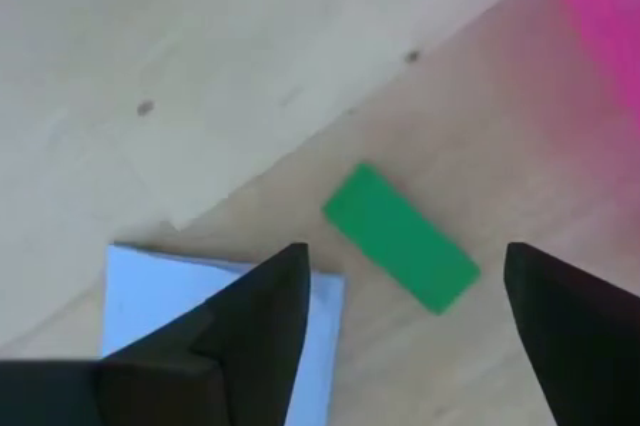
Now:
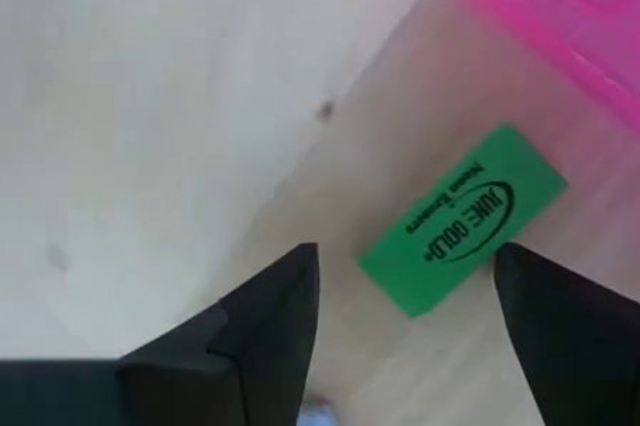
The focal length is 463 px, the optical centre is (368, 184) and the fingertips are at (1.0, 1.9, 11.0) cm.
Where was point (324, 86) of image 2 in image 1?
[414, 38]
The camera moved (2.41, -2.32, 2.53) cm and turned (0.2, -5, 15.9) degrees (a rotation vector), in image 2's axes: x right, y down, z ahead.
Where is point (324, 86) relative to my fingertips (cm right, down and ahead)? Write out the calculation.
Match in image 1: (414, 38)
Lens distortion: small
Without the rotation = (414, 38) rotated by (-0.2, 5, -15.9) degrees = (413, 26)
Disparity in x = 413 - 324 = 89 px
Pixels from centre = 413 - 368 = 45 px
Depth = (focal length × move right - pixels from centre × move ahead) / disparity = (463 × 2.41 - 45 × 2.53) / 89 = (1115.83 - 113.85) / 89 = 1001.98 / 89 = 11.3 cm
Right of the camera = (x - centre x) × depth / focal length = (324 - 368) × 11.3 / 463 = -1.1 cm
Down from the camera = (y - centre y) × depth / focal length = (86 - 184) × 11.3 / 463 = -2.4 cm
Offset = (right, down, depth) - fingertips = (-1.1, -2.4, 11.3) - (1.0, 1.9, 11.0) = (-2.1, -4.3, 0.3) cm
Is that point where the fingertips would close? no
